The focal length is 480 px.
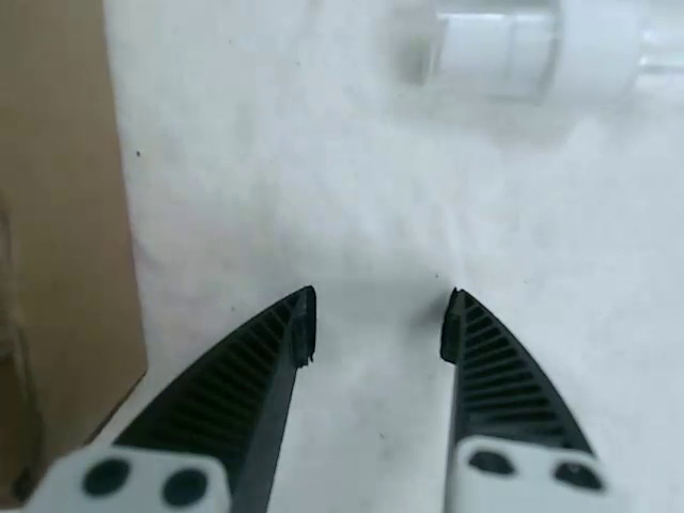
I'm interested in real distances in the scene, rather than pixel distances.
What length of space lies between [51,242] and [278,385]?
4.9cm

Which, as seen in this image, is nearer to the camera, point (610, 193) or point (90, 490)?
point (90, 490)

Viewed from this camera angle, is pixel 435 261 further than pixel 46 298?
Yes

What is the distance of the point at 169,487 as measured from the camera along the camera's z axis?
0.227ft

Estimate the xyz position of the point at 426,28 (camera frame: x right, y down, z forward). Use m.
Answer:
(0.017, -0.053, 0.111)

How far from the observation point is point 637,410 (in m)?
0.131

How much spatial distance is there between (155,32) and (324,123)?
4.3cm

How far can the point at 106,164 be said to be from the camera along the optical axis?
0.105 meters

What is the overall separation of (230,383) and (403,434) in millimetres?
58

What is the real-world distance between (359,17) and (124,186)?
6.8 cm

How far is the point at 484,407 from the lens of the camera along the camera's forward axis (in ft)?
0.289

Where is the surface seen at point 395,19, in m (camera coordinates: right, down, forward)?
(0.010, -0.054, 0.111)

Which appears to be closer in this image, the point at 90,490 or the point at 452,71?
the point at 90,490

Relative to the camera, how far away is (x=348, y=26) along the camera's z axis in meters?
0.111

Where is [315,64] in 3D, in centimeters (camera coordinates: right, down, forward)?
(-0.9, -4.5, 11.3)

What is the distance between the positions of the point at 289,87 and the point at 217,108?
0.018 metres

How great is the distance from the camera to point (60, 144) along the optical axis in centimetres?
8.5

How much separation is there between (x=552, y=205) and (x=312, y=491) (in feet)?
0.326

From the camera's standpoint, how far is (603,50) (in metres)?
0.093

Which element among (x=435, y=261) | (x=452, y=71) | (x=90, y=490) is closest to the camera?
(x=90, y=490)

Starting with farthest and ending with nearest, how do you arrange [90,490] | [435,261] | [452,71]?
[435,261] > [452,71] > [90,490]

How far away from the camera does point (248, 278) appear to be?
0.122 meters

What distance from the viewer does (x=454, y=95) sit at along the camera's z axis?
115 millimetres
